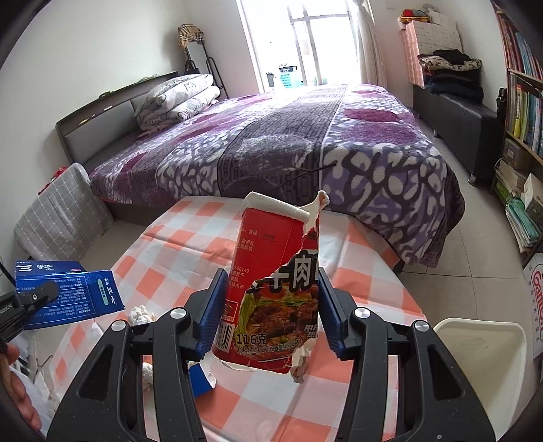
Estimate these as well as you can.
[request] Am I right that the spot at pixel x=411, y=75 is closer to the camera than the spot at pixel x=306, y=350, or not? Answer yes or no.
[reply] No
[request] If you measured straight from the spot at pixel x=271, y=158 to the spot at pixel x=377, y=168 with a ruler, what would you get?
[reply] 22.6 centimetres
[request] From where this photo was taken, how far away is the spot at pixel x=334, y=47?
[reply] 162.2 centimetres
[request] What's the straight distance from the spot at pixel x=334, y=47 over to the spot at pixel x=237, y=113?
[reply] 173.7 centimetres
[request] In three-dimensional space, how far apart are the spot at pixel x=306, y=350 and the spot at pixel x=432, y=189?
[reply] 38.4 centimetres
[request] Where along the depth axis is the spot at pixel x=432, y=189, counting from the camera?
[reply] 31.0 centimetres
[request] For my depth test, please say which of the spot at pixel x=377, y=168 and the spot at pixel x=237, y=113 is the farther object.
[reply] The spot at pixel x=237, y=113
